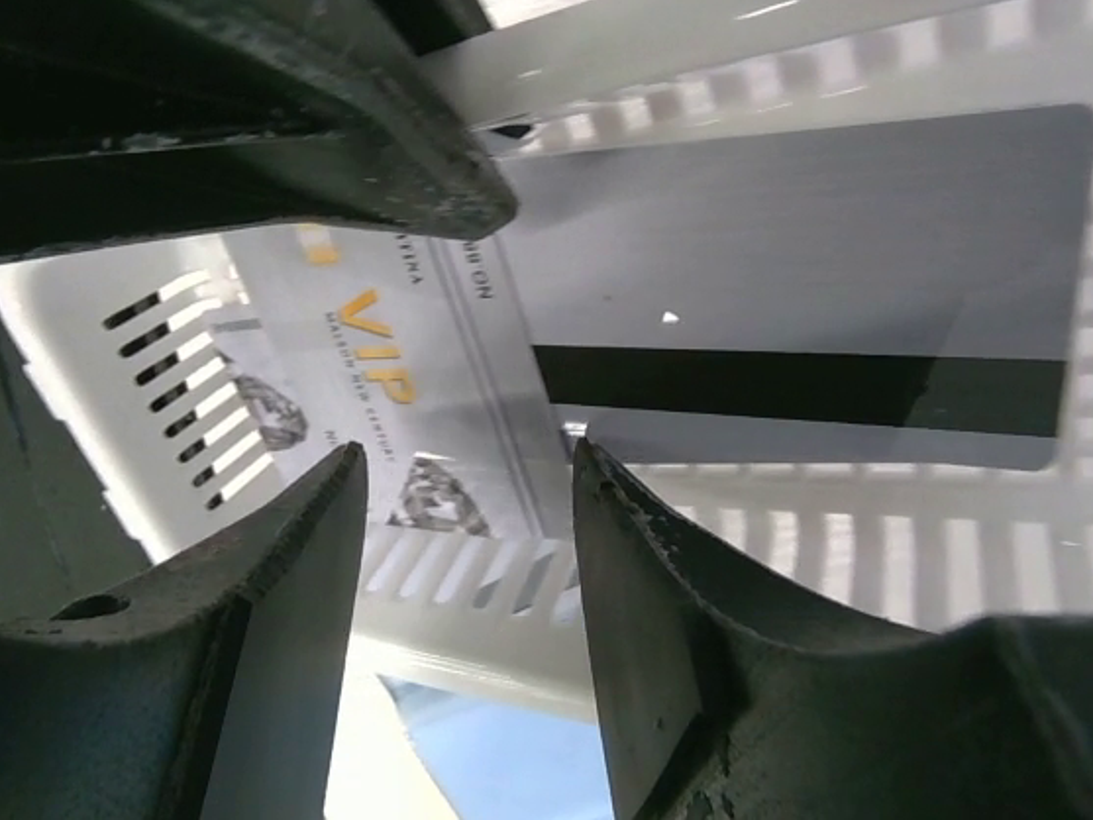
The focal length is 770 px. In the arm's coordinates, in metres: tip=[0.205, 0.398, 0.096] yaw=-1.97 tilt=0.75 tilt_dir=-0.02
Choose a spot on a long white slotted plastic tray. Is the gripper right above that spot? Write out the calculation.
Long white slotted plastic tray: pixel (921, 544)
Spot straight below the gripper: (484, 444)
Error right in the image ≈ 0.079 m
Error up in the image ≈ -0.006 m
Image right, in the arm's axes = (cos(yaw), sin(yaw)) = (cos(-1.97), sin(-1.97)) = (-0.389, -0.921)
Image up, in the arm's axes = (-sin(yaw), cos(yaw)) = (0.921, -0.389)
Move = error right * image right + error up * image up = 0.079 * (-0.389, -0.921) + (-0.006) * (0.921, -0.389) = (-0.036, -0.070) m
Goal = tip + move = (0.205, 0.398) + (-0.036, -0.070) = (0.169, 0.328) m
Distance to move = sqrt((-0.036)^2 + (-0.070)^2) = 0.079 m
Lined up (within 0.02 m)? 0.079 >= 0.02, so no
